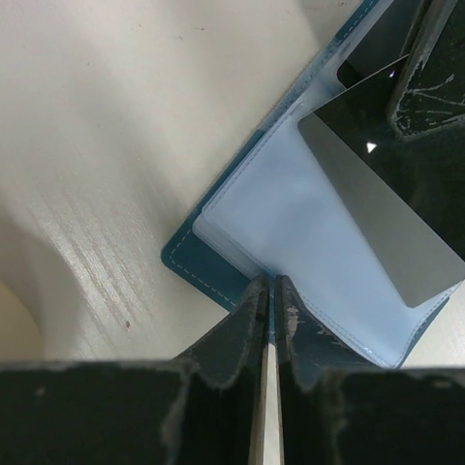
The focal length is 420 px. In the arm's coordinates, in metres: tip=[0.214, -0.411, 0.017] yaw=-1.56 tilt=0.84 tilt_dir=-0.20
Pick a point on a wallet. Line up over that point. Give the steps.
Wallet: at (271, 227)
Going straight down, the gripper lands at: (266, 282)
Offset right in the picture: about 0.000 m
Offset up in the picture: about 0.021 m
Picture right, in the arm's axes = (cos(yaw), sin(yaw)) = (cos(-1.56), sin(-1.56)) = (0.011, -1.000)
Picture up, in the arm's axes = (-sin(yaw), cos(yaw)) = (1.000, 0.011)
Move = offset right * picture right + offset up * picture up = 0.000 * (0.011, -1.000) + 0.021 * (1.000, 0.011) = (0.021, 0.000) m
Goal = tip + move = (0.214, -0.411) + (0.021, 0.000) = (0.235, -0.411) m
Distance to move = sqrt(0.021^2 + 0.000^2) = 0.021 m
Already lined up (within 0.02 m)? 0.021 >= 0.02, so no
